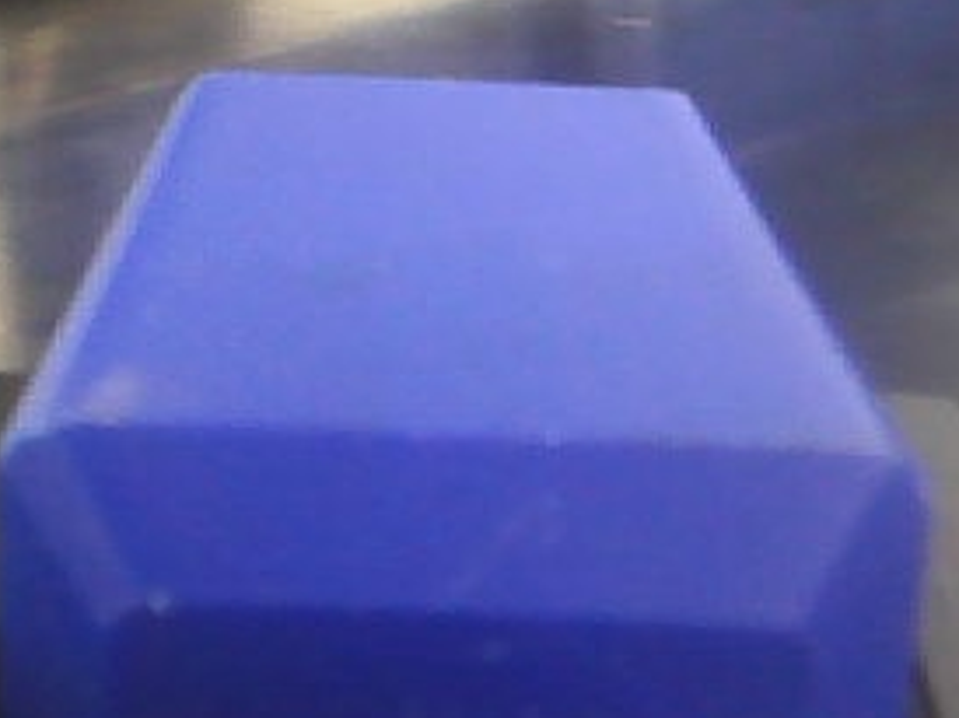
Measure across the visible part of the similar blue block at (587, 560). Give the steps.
Real size ≈ 4.2 cm
Edge pixels: (1, 560), (922, 560)
Size in the image = 922 - 1 = 921 px
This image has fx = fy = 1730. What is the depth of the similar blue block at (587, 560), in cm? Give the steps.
Distance from the camera = focal length × real size / size in the image = 1730 × 4.2 / 921 = 7.9 cm
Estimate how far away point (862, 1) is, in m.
0.61
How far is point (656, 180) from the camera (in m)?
0.11
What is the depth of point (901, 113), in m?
0.54
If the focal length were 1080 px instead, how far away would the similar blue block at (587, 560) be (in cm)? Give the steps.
Distance from the camera = focal length × real size / size in the image = 1080 × 4.2 / 921 = 4.9 cm
